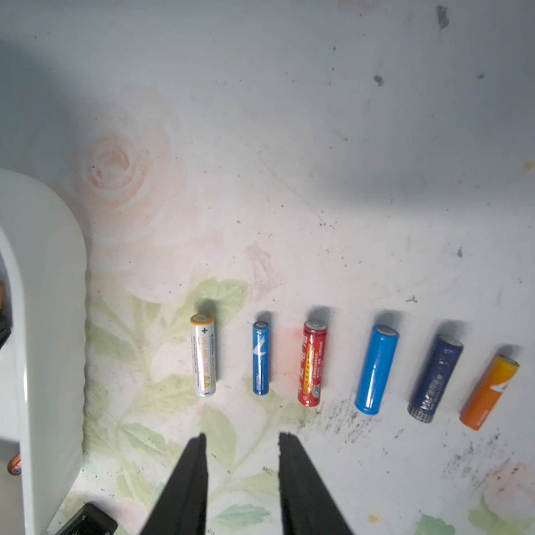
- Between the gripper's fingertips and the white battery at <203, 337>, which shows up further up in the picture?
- The white battery at <203, 337> is further up in the picture.
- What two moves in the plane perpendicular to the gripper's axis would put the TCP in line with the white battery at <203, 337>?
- In the gripper frame, pointing the fingers straight at the white battery at <203, 337> calls for a shift of 2.0 centimeters to the left and 2.4 centimeters down.
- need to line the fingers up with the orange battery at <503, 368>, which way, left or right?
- Right, judging by the image.
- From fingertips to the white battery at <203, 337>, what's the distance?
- Distance is 8.9 centimeters.
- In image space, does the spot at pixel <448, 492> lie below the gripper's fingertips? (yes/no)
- Yes.
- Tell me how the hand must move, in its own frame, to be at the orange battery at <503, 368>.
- It's 14.5 centimeters to the right, 2.7 centimeters down and 6.4 centimeters forward.
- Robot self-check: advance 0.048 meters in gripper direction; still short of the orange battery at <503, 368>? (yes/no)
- Yes.
